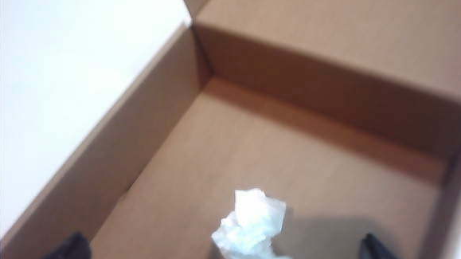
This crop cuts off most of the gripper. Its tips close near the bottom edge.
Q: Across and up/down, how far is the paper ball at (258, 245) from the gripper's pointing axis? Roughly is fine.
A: Move 1 centimeter to the right and 8 centimeters down.
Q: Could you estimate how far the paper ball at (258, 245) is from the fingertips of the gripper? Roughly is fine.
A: My estimate: 10 centimeters.
